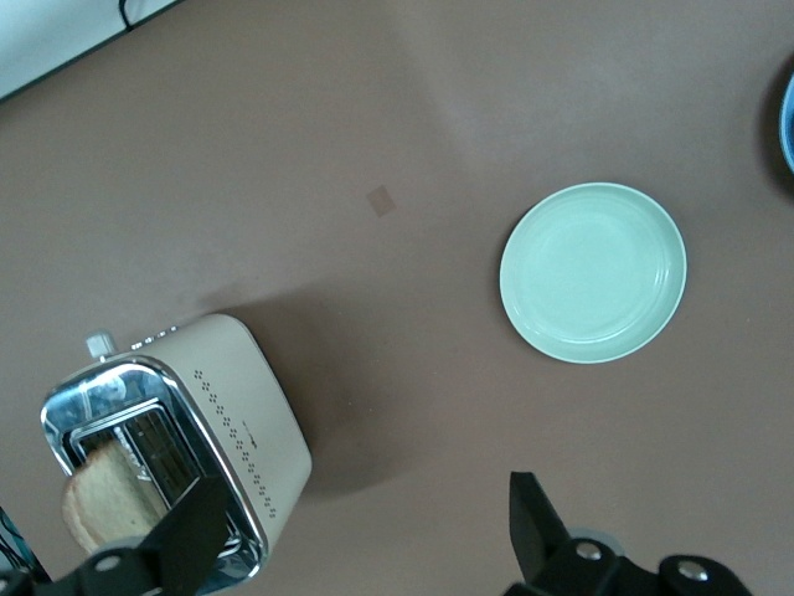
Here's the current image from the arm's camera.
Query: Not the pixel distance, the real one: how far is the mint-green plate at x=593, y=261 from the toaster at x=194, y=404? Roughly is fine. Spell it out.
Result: forty-four centimetres
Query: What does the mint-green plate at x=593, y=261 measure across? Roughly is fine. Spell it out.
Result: twenty centimetres
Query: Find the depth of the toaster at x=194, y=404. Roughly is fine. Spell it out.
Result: forty-three centimetres
